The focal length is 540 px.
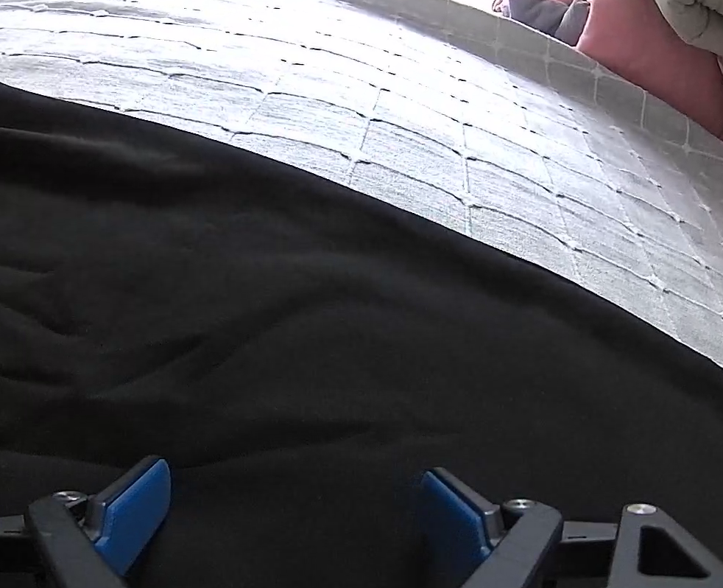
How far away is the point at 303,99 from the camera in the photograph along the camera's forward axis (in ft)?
1.220

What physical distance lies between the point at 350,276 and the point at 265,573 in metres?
0.128

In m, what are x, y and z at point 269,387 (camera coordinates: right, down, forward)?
(-0.030, 0.031, 0.178)

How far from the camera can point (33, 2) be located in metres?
0.455

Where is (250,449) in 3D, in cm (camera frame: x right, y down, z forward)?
(-3.3, 4.7, 16.0)

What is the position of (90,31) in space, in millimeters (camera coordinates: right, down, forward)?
(-228, -239, 406)

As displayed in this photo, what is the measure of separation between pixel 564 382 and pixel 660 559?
14.9cm

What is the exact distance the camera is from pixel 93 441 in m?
0.146

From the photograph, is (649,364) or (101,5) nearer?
(649,364)

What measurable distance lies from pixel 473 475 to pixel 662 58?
0.715m

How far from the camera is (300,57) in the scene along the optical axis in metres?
0.444

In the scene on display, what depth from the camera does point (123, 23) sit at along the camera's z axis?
1.435ft

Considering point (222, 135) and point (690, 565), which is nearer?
point (690, 565)

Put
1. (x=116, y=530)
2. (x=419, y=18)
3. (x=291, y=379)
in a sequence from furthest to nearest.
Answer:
(x=419, y=18)
(x=291, y=379)
(x=116, y=530)

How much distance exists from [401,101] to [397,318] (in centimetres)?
26.3

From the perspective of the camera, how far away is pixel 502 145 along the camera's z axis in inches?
16.45

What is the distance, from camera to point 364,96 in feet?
1.332

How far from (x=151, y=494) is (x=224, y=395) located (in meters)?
0.059

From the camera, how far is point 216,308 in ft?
0.649

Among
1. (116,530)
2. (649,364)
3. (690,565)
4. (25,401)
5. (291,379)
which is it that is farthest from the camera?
(649,364)

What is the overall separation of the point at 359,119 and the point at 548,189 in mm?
143

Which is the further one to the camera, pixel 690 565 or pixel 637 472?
pixel 637 472

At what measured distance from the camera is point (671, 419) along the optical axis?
22.5cm
